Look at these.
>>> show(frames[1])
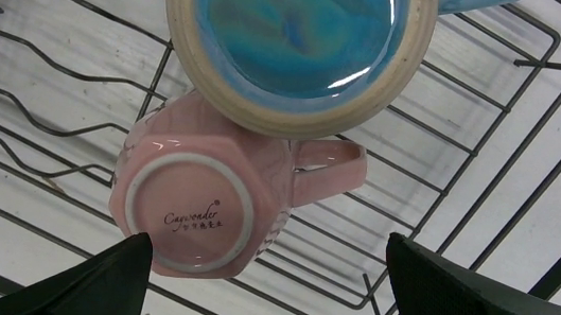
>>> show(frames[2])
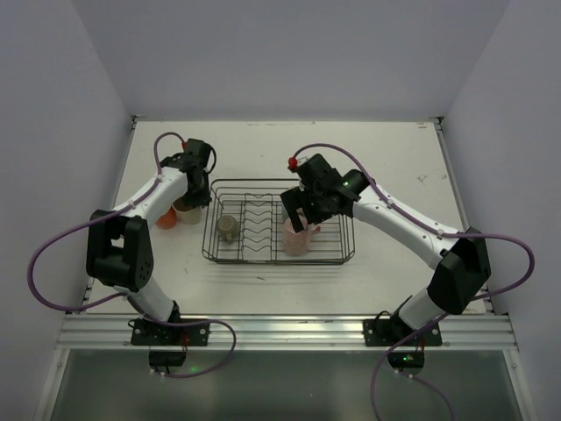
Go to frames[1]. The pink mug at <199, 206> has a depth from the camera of fifteen centimetres.
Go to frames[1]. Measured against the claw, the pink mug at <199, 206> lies left.
